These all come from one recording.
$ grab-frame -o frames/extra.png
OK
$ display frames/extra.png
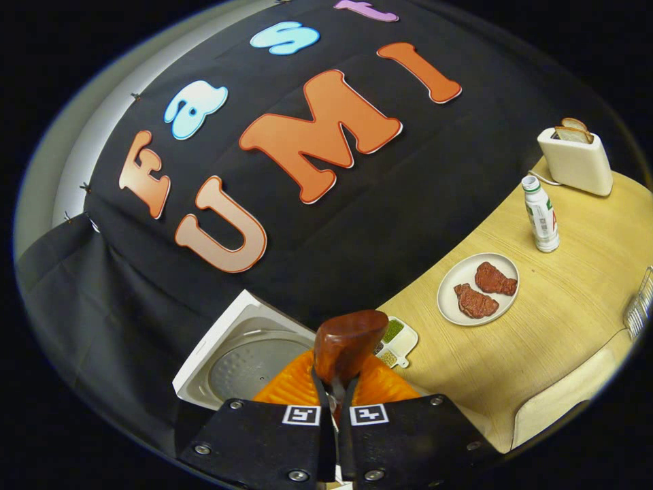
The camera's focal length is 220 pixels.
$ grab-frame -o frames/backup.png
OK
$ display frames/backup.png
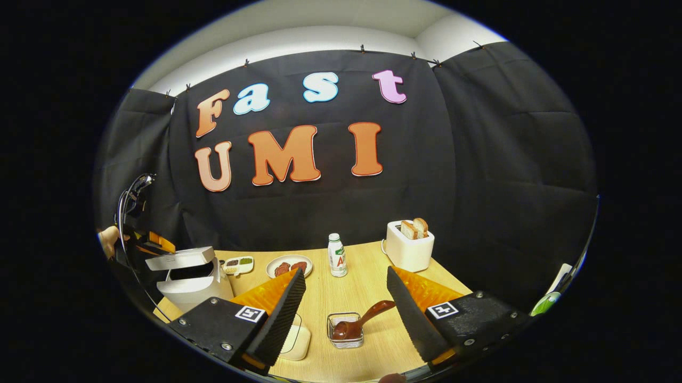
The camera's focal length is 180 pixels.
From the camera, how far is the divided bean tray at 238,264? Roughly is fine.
Around 650 millimetres.
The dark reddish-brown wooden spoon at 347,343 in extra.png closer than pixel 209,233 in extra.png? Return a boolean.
true
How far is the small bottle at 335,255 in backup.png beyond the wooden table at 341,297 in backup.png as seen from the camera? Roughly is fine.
104 millimetres more distance.
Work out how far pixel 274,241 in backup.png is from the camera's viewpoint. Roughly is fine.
903 millimetres or so.
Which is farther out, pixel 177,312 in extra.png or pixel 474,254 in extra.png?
Pixel 177,312 in extra.png, by depth.
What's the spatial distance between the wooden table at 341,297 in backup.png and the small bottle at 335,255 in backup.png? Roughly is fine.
I get 174 millimetres.
